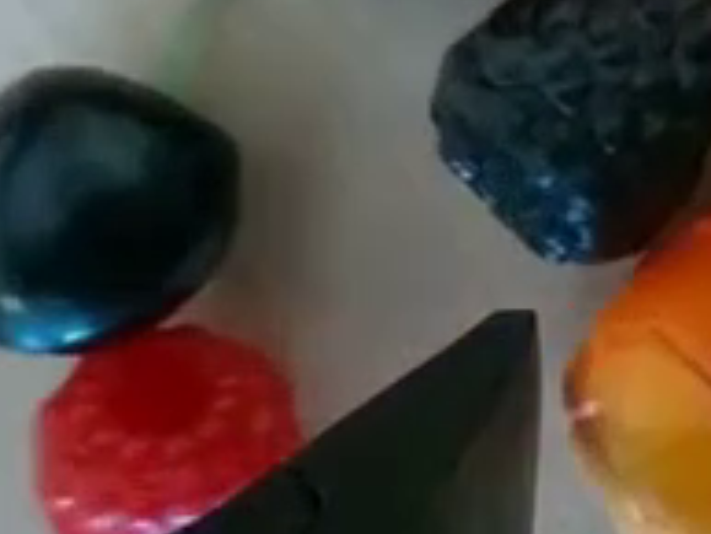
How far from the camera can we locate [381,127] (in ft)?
0.37

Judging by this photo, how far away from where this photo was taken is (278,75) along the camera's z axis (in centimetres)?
11.6

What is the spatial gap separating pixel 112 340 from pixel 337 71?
0.03 meters

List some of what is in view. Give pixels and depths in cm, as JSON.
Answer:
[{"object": "blackberry", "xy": [587, 101], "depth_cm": 9.1}]

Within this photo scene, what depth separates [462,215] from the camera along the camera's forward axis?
0.373 feet

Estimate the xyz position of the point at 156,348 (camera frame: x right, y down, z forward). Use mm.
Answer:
(-16, 7, 111)

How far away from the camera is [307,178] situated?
0.12 m

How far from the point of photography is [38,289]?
0.347ft

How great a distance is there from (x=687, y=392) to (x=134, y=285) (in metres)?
0.05

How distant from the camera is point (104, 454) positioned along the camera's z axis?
10.9 centimetres

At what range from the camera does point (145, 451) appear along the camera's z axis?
0.11 metres

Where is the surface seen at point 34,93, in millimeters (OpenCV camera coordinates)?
(-26, -15, 107)

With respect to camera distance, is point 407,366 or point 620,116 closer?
point 620,116

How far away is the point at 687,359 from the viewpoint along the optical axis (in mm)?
88

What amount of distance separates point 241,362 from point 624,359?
37mm
